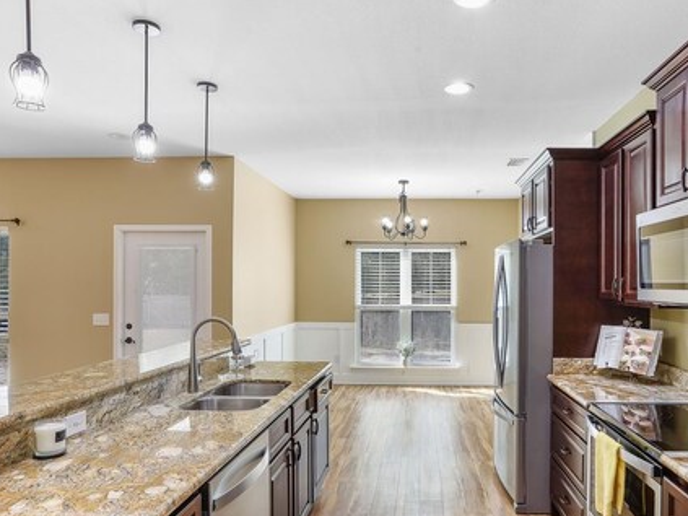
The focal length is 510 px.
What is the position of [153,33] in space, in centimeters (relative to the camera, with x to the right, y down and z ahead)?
(-89, -107, 258)

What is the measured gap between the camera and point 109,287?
528 centimetres

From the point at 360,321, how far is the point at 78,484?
231 inches

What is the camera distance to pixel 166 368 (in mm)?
2786

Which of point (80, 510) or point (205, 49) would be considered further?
point (205, 49)

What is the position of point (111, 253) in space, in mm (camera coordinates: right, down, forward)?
(-2231, -46, 5288)

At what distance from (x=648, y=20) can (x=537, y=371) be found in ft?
6.89

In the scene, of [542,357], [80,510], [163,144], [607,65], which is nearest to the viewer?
[80,510]

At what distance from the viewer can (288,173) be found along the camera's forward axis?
580 centimetres

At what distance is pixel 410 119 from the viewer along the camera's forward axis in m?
3.75

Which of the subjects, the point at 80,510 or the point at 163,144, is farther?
the point at 163,144

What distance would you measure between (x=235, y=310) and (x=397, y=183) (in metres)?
2.48

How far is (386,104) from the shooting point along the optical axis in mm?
3464

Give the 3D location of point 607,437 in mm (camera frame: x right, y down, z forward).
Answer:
(1143, 776, 2105)

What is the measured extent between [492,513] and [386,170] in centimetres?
349

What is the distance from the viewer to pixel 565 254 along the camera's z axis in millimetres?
3273

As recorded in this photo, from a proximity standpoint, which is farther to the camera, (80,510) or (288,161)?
(288,161)

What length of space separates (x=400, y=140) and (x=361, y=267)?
3.32 meters

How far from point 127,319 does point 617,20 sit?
15.8 ft

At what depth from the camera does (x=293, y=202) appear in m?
7.44

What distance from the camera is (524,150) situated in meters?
4.49

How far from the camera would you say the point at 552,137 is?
408cm

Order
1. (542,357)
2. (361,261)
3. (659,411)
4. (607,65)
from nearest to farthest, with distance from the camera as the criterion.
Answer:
(659,411) → (607,65) → (542,357) → (361,261)
